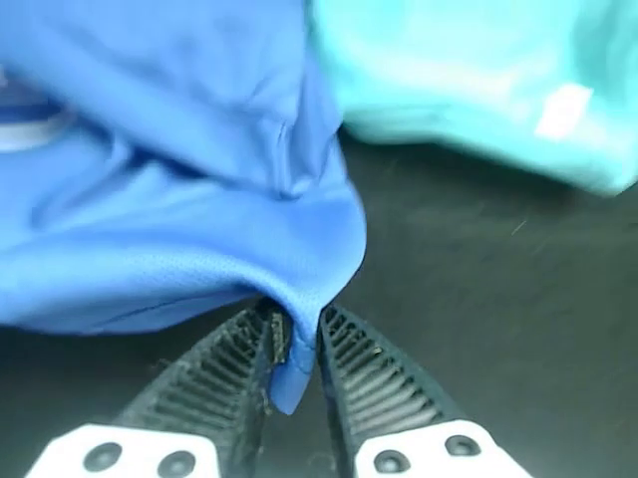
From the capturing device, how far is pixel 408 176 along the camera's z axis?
22.3 cm

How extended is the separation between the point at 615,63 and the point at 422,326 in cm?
15.1

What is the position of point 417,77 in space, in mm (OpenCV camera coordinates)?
(36, -67, 185)

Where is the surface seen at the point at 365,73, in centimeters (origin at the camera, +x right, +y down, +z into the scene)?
(1.5, -6.9, 18.7)

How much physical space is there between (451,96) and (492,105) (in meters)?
0.019

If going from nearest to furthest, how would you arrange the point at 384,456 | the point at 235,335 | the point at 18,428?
the point at 384,456
the point at 235,335
the point at 18,428

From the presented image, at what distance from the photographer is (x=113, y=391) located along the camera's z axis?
0.205 meters

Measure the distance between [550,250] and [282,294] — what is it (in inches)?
6.63

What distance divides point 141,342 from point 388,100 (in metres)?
0.154

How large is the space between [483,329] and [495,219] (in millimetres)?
56

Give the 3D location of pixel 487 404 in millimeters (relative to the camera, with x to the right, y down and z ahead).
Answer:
(80, 83, 226)

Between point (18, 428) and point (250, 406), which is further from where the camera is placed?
point (18, 428)

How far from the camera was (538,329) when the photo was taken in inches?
9.07

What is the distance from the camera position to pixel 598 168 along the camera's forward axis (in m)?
0.200

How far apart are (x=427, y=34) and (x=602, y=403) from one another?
20.4 centimetres

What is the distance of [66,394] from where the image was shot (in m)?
0.202

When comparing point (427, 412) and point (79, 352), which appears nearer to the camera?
point (427, 412)

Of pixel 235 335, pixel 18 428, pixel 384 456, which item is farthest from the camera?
pixel 18 428

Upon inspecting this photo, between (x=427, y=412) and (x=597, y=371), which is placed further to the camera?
(x=597, y=371)

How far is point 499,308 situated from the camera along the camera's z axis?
0.228 metres

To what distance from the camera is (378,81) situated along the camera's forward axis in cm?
18.7

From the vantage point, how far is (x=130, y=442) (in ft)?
0.243

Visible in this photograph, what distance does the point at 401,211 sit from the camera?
222 millimetres
